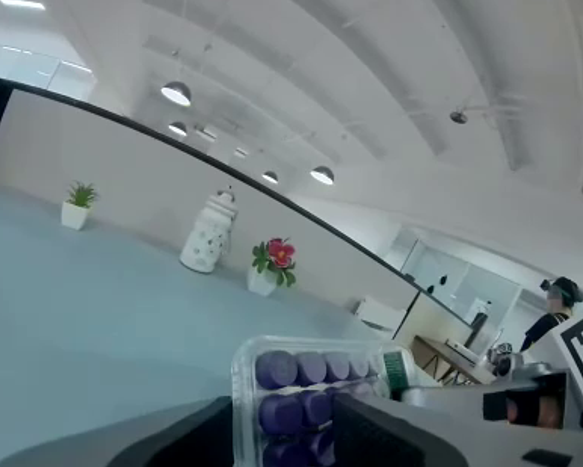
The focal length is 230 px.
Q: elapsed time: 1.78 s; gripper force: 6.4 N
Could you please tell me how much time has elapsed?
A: The elapsed time is 1.78 s.
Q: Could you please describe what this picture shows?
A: A tilted wrist-camera view shows a blue-grey tabletop with two small potted plants, a white patterned bottle and a clear tray of purple items near dark gripper fingers, in a white room with hanging lamps.
Q: Answer this for the image: pixel [180, 118] closer to the camera than pixel [248, 440]? True or false?
A: false
Q: From the camera, how far is pixel [452, 130]? Answer in feet.
A: 10.4 ft
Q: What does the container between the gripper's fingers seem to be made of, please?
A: It seems to be made of clear plastic.
Q: For this photo, is pixel [121, 144] or the point at [295, 422] closer to the camera?
A: the point at [295, 422]
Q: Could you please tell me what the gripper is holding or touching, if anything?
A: A clear tray of purple items
Q: For my depth test, please say which of pixel [340, 115] and pixel [452, 129] is the farther object.
A: pixel [340, 115]
